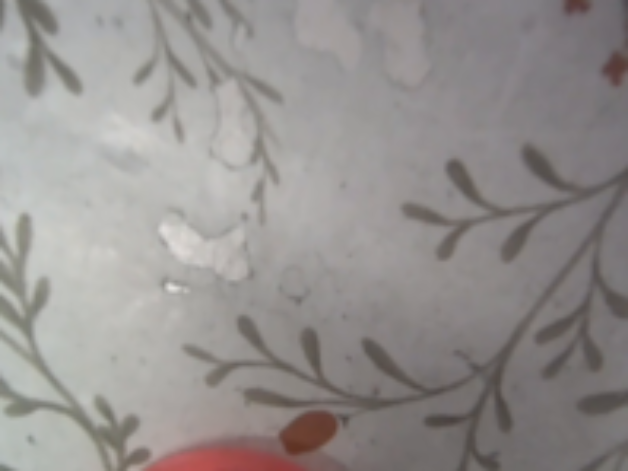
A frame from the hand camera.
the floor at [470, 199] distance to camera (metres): 0.079
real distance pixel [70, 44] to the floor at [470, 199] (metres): 0.062
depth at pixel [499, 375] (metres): 0.085
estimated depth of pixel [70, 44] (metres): 0.075
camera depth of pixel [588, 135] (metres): 0.076
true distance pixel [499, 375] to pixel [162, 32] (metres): 0.073
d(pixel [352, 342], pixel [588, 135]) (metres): 0.047
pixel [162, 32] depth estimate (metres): 0.075
